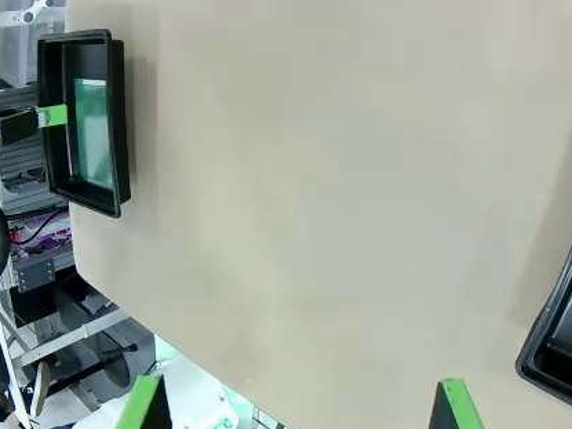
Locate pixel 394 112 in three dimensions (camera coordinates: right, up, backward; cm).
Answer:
(7.1, 6.7, -31.2)

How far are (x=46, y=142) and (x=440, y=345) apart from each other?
0.48 m

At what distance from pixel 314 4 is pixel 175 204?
0.25 meters

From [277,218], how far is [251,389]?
196mm

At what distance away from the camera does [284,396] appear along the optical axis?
45.2 centimetres

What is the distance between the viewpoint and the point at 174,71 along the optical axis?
0.44 metres

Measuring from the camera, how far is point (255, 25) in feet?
1.20

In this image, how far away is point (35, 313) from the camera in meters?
2.52

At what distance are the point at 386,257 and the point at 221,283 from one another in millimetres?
188

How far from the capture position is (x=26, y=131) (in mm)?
466

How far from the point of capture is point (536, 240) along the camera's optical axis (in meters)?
0.27

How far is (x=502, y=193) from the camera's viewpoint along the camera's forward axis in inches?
10.96

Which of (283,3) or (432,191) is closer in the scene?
(432,191)

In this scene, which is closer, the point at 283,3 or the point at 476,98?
the point at 476,98

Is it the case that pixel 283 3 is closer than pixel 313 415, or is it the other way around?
pixel 283 3

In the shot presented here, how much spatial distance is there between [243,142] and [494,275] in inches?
8.84

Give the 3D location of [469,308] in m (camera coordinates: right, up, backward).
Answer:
(0.123, -0.061, -0.309)

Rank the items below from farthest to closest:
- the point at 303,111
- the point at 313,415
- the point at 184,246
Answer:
the point at 184,246, the point at 313,415, the point at 303,111

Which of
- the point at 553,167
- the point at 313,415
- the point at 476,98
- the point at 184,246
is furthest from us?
the point at 184,246

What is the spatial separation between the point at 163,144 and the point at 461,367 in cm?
33.9

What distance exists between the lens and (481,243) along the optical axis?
11.60 inches

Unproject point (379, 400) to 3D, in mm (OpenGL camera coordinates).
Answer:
(77, -151, -377)

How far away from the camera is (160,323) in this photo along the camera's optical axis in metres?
0.56
